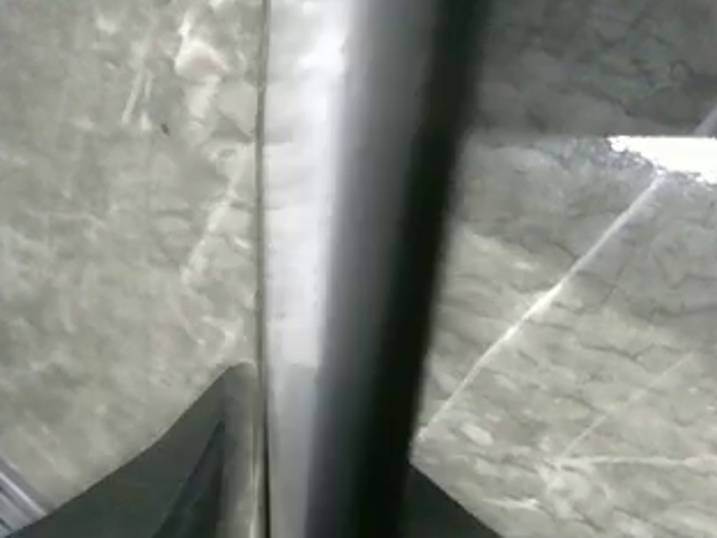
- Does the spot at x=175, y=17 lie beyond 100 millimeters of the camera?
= yes
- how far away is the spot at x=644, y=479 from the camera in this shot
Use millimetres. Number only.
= 247
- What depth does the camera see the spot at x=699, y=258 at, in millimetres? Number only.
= 216
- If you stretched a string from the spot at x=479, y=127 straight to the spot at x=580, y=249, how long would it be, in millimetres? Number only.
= 41
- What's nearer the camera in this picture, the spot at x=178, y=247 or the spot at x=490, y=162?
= spot at x=490, y=162
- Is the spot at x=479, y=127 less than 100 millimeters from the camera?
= no
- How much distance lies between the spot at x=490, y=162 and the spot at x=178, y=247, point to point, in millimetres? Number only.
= 144
